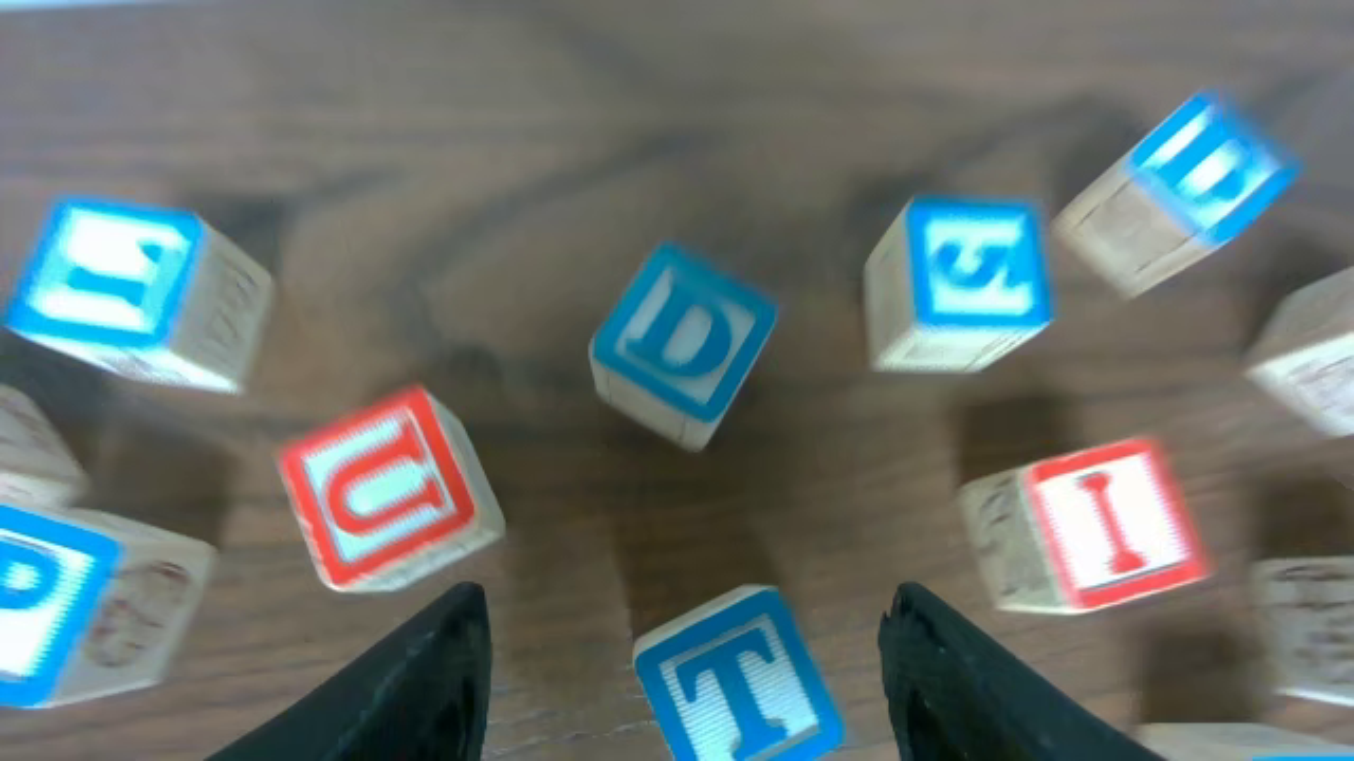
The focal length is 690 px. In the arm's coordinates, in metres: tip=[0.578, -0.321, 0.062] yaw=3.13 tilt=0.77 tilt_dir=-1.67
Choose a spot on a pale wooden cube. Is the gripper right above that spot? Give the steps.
Pale wooden cube: at (1084, 537)
Going straight down, the gripper lands at: (660, 618)
Gap right in the image ≈ 0.081 m
Gap up in the image ≈ 0.016 m
Image right, in the arm's axes = (cos(yaw), sin(yaw)) = (cos(3.13), sin(3.13)) = (-1.000, 0.012)
Image up, in the arm's axes = (-sin(yaw), cos(yaw)) = (-0.012, -1.000)
Move = gap right * image right + gap up * image up = 0.081 * (-1.000, 0.012) + 0.016 * (-0.012, -1.000) = (-0.081, -0.015) m
Target = tip + move = (0.578, -0.321) + (-0.081, -0.015) = (0.497, -0.336) m
Distance to move = sqrt((-0.081)^2 + (-0.015)^2) = 0.082 m
Lined up (within 0.02 m)? 0.082 >= 0.02, so no
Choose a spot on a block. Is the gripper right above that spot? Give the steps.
Block: at (142, 297)
Going straight down, the gripper lands at: (660, 618)
Gap right in the image ≈ -0.105 m
Gap up in the image ≈ 0.060 m
Image right, in the arm's axes = (cos(yaw), sin(yaw)) = (cos(3.13), sin(3.13)) = (-1.000, 0.012)
Image up, in the arm's axes = (-sin(yaw), cos(yaw)) = (-0.012, -1.000)
Move = gap right * image right + gap up * image up = -0.105 * (-1.000, 0.012) + 0.060 * (-0.012, -1.000) = (0.104, -0.061) m
Target = tip + move = (0.578, -0.321) + (0.104, -0.061) = (0.682, -0.382) m
Distance to move = sqrt(0.104^2 + (-0.061)^2) = 0.121 m
Lined up (within 0.02 m)? 0.121 >= 0.02, so no
